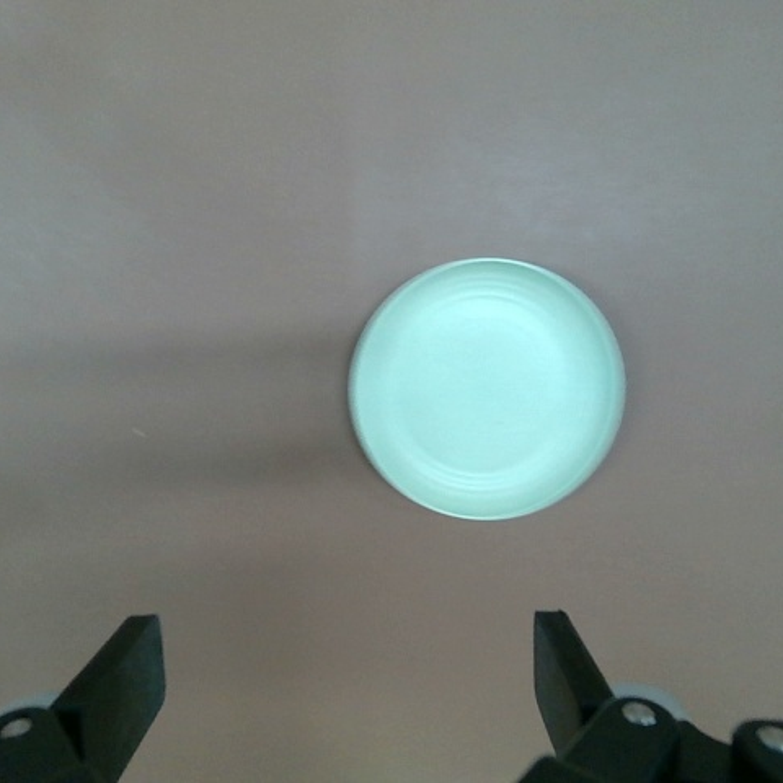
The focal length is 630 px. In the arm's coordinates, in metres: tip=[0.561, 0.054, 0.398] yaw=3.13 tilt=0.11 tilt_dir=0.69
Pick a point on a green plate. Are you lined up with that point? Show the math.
Green plate: pixel (490, 379)
Spot straight below the gripper: (411, 379)
Gap right in the image ≈ 0.068 m
Gap up in the image ≈ 0.000 m
Image right, in the arm's axes = (cos(yaw), sin(yaw)) = (cos(3.13), sin(3.13)) = (-1.000, 0.012)
Image up, in the arm's axes = (-sin(yaw), cos(yaw)) = (-0.012, -1.000)
Move = gap right * image right + gap up * image up = 0.068 * (-1.000, 0.012) + 0.000 * (-0.012, -1.000) = (-0.068, 0.001) m
Target = tip + move = (0.561, 0.054) + (-0.068, 0.001) = (0.493, 0.055) m
Distance to move = sqrt((-0.068)^2 + 0.001^2) = 0.068 m
Lined up (within 0.02 m)? 0.068 >= 0.02, so no
